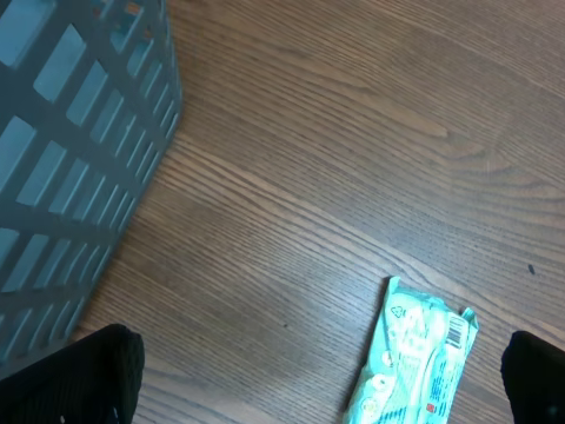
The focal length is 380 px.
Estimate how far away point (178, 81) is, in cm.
26.1
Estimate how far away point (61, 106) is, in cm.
14.4
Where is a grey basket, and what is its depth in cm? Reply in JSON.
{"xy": [61, 84], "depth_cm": 13.8}
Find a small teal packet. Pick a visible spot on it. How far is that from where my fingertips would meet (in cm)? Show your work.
Where the fingertips would meet: pixel (314, 348), depth ~ 9.5 cm
Small teal packet: pixel (423, 340), depth ~ 29.2 cm
Ahead = object depth - fingertip depth = 29.2 - 9.5 = 19.7 cm
Right of the fingertips ~ 8.1 cm
Down from the fingertips ~ 6.4 cm
Straight-line distance = sqrt(ahead**2 + right**2 + down**2) = sqrt(19.7**2 + 8.1**2 + 6.4**2) = 22.2 cm
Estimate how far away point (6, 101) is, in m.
0.12
